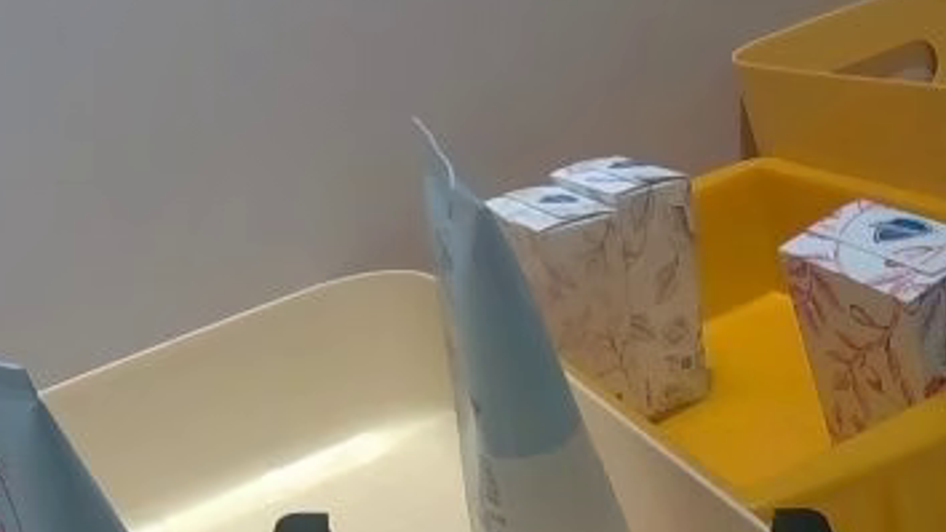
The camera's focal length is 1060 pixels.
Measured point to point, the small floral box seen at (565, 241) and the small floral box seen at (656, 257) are 45 mm apart.
